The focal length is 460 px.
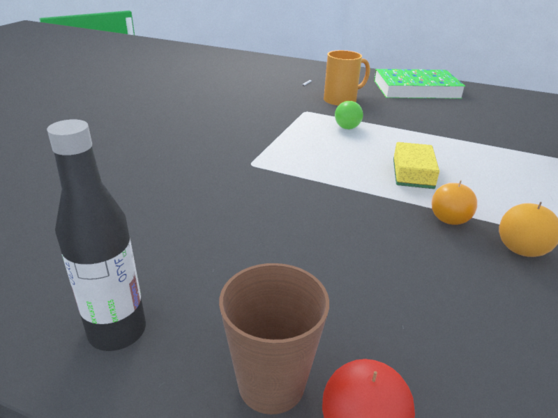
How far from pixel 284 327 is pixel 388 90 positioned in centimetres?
80.6

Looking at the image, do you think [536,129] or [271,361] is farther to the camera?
[536,129]

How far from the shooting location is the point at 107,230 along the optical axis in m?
0.394

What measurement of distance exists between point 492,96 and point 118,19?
72.66 inches

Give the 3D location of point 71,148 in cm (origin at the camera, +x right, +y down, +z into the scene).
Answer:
(-16.1, -4.7, 35.5)

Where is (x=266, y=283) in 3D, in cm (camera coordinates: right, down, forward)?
(-1.1, 6.8, 41.8)

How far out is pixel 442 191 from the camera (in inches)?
25.48

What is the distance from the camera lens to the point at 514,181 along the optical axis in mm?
779

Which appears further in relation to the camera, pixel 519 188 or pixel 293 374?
pixel 519 188

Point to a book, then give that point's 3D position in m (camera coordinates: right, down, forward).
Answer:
(418,83), at (0.334, -0.300, 1.099)

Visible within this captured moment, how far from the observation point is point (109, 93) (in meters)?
1.070

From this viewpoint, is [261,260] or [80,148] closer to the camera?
[80,148]

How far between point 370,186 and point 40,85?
84.6 cm

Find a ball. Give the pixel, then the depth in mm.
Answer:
(349, 115), 901 mm

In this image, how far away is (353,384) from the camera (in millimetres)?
363

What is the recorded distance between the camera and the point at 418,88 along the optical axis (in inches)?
43.11

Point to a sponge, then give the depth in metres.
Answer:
[416,165], 0.742 metres

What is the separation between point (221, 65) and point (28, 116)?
0.534 meters

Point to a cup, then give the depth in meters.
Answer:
(273, 316), 0.437 meters

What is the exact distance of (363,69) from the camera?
1289mm

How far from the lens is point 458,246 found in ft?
2.047
